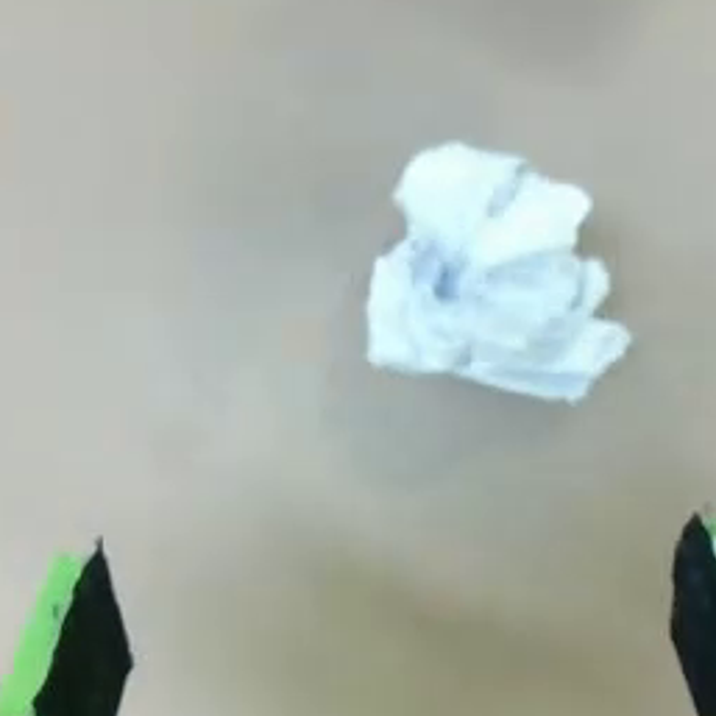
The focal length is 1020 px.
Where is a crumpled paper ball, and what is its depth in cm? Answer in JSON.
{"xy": [500, 274], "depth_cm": 19.3}
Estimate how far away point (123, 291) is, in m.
0.237
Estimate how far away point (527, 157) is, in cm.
23.1
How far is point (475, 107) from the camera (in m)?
0.233
